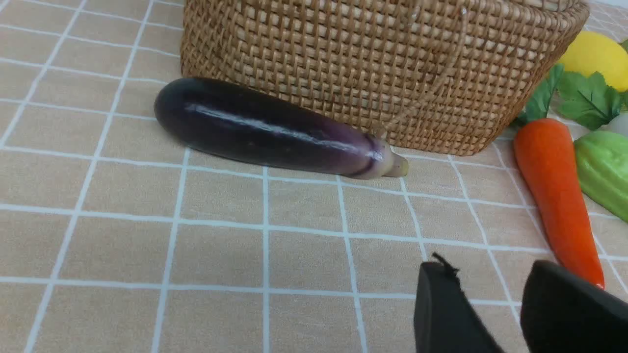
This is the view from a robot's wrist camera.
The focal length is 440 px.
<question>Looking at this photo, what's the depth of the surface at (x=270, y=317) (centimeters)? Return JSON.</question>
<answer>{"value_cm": 22.4}</answer>
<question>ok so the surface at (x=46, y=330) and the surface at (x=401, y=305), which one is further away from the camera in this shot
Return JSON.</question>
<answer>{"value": "surface at (x=401, y=305)"}</answer>
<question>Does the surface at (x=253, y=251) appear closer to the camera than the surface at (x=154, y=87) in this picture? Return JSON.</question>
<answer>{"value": true}</answer>
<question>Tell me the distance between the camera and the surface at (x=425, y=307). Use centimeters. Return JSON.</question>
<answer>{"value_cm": 10.2}</answer>
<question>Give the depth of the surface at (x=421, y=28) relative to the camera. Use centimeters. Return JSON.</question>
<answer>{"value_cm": 27.4}</answer>
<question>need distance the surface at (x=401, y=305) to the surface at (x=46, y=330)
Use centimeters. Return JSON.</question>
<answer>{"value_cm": 17.4}</answer>
